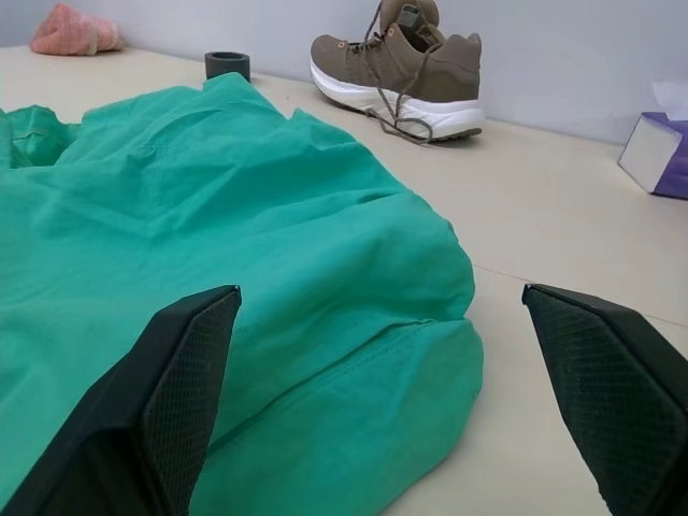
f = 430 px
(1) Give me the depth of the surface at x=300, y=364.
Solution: Approx. 0.145 m.
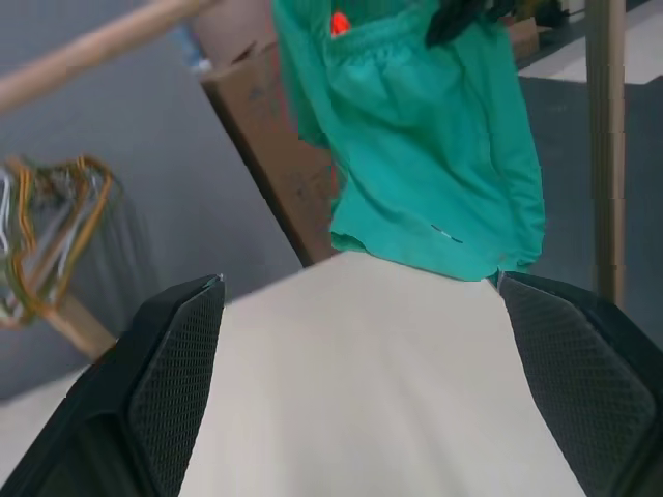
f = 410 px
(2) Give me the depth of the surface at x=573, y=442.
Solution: Approx. 0.077 m.
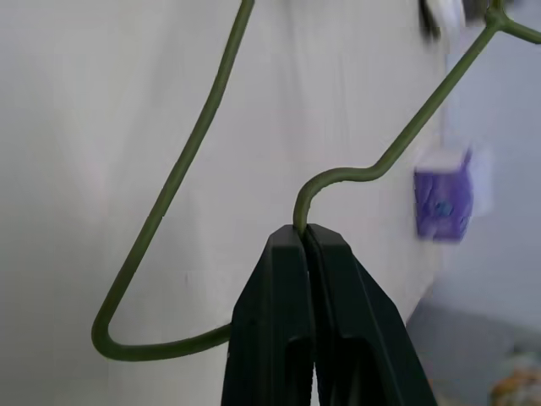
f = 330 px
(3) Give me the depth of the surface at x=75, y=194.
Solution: Approx. 0.123 m.
